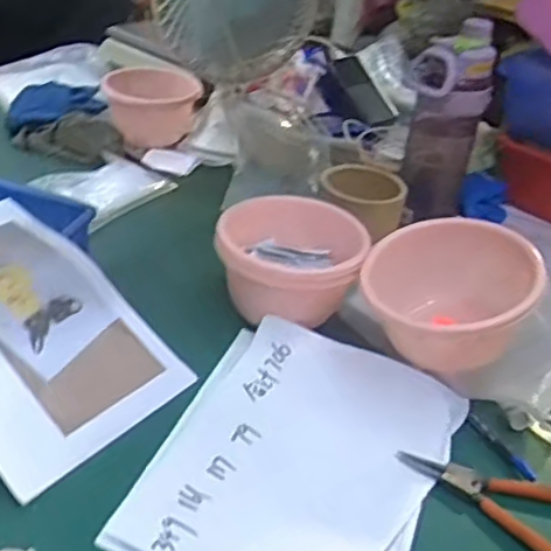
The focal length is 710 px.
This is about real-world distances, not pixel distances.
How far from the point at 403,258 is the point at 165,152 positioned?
486 millimetres

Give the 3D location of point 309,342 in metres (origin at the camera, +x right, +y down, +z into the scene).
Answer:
(0.031, 0.068, 0.723)

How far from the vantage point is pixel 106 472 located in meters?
0.56

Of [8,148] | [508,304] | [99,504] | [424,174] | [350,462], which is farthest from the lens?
[8,148]

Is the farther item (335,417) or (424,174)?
(424,174)

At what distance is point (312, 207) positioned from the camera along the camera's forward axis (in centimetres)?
79.4

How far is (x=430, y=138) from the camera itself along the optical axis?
915mm

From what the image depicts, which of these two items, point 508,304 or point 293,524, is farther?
point 508,304

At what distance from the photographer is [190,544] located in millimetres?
511

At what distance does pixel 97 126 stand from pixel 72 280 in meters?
0.45

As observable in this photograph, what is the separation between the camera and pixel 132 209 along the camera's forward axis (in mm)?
963

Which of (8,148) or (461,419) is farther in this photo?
(8,148)

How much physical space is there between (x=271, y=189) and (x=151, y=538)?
66.4 centimetres

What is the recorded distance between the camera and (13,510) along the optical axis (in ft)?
1.67

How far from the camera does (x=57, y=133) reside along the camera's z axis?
1.05 m

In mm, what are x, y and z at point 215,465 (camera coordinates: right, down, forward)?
(-51, 158, 583)

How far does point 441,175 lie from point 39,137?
581 mm

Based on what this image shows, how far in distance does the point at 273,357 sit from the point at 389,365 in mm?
110

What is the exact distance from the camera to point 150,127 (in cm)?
109.2

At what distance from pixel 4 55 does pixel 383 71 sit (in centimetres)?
76.2

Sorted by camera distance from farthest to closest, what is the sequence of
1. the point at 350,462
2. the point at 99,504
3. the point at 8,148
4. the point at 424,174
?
1. the point at 8,148
2. the point at 424,174
3. the point at 350,462
4. the point at 99,504

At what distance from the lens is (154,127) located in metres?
1.09

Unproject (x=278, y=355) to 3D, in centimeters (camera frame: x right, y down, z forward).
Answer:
(0.0, 8.0, 71.3)
